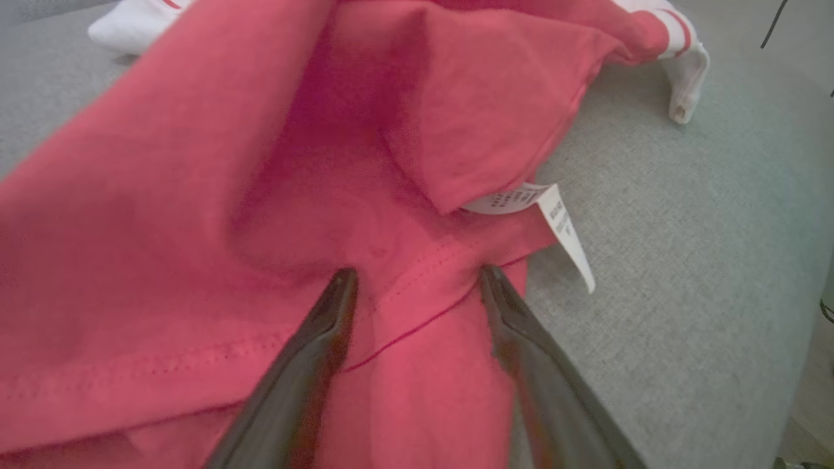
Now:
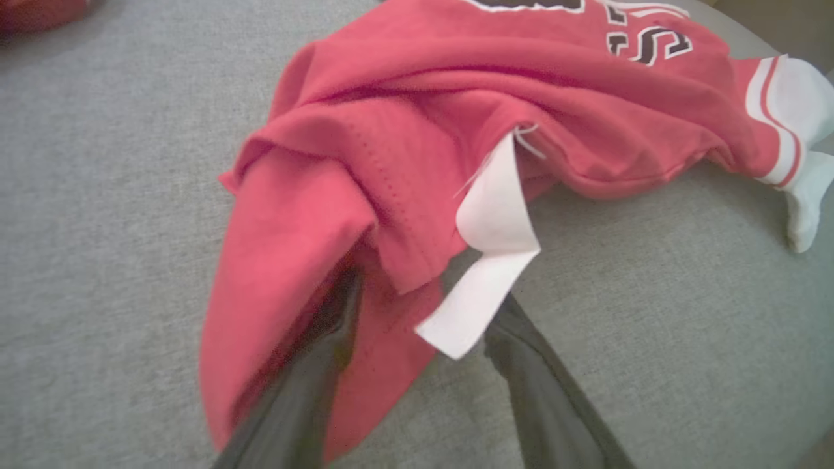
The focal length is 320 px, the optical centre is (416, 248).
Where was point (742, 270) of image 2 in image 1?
[612, 250]
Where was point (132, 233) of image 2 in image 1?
out of view
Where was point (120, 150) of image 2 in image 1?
out of view
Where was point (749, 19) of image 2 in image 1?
out of view
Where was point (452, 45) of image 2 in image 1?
out of view
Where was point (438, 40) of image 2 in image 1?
out of view
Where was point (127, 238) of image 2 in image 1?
out of view
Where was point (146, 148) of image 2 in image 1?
out of view
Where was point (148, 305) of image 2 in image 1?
out of view
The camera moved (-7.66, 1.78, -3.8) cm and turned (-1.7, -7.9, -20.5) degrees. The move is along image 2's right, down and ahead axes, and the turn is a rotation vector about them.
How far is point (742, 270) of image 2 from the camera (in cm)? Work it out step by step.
Match in image 1: (612, 250)
Lens distortion: too large to triangulate
Depth ≈ 16.1 cm
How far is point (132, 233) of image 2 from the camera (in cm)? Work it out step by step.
Match in image 1: out of view, so can't triangulate
Depth ≈ 10.6 cm
